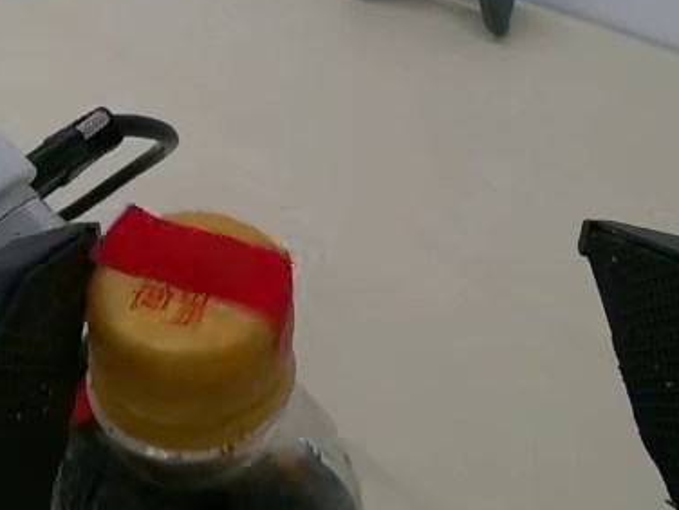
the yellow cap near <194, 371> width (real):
2.7 cm.
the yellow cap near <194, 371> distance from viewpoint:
8.5 cm.
